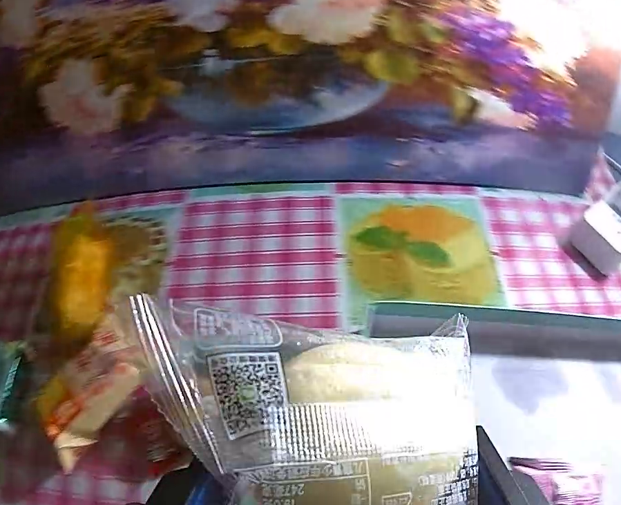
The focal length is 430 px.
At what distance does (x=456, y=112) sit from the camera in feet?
0.998

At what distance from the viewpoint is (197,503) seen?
7.5 cm

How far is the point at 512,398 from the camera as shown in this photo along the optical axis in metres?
0.231

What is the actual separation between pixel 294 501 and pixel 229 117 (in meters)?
0.291

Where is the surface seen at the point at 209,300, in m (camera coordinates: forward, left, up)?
(0.286, 0.070, -0.032)

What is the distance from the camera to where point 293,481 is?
79 mm

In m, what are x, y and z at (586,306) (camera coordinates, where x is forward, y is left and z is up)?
(0.271, -0.207, -0.034)

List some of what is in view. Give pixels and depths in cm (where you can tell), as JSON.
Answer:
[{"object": "teal-rimmed white tray", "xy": [542, 319], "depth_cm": 23.9}, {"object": "yellow packet", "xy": [81, 275], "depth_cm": 25.8}, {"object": "clear-wrapped yellow cake", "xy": [336, 426]}]

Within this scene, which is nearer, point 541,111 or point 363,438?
point 363,438

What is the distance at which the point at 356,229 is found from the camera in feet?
1.044

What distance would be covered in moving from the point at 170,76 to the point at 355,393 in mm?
287

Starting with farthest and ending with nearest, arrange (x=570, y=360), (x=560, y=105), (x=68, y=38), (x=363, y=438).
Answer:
(x=560, y=105) → (x=68, y=38) → (x=570, y=360) → (x=363, y=438)

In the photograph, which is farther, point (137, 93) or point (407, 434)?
point (137, 93)

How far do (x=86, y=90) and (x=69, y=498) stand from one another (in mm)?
300

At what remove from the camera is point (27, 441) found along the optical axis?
22.8 cm

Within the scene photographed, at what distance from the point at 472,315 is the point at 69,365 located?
25.1 cm

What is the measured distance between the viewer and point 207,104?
0.308 m

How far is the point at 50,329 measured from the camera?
0.280m
